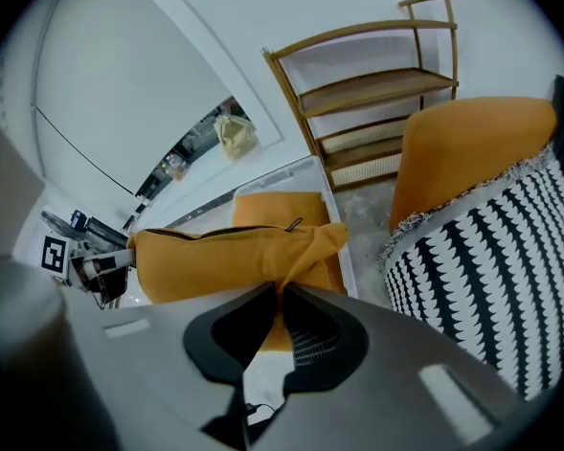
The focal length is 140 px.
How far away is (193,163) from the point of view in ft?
3.753

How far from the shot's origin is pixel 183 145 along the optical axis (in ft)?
3.716

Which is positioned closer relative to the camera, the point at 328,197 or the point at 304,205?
the point at 328,197

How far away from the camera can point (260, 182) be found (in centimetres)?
66.3

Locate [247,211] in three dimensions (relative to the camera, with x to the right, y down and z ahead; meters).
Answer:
(-0.137, -0.056, 0.564)

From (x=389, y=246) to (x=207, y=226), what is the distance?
53.98 inches

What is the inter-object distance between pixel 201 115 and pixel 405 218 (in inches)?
46.15

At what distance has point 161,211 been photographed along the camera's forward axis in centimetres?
130.1

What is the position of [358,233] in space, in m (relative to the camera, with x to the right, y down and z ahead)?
(0.346, 0.037, 0.613)

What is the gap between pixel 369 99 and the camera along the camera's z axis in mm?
336

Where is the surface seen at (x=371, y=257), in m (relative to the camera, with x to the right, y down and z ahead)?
(0.369, 0.135, 0.545)

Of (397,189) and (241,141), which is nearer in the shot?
(397,189)

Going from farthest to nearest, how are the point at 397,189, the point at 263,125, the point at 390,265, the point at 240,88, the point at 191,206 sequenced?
the point at 191,206, the point at 263,125, the point at 240,88, the point at 390,265, the point at 397,189

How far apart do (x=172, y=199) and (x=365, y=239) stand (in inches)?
61.39

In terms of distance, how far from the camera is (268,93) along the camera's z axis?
541mm

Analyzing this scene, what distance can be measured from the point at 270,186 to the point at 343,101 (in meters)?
0.465

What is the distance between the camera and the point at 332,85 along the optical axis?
0.485 metres

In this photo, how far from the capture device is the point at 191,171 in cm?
110.4

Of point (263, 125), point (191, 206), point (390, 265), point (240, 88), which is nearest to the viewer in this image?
point (390, 265)

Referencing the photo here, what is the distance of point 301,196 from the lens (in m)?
0.563

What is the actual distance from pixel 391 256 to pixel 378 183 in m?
0.483

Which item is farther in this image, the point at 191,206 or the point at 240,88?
the point at 191,206

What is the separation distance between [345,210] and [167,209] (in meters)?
1.654
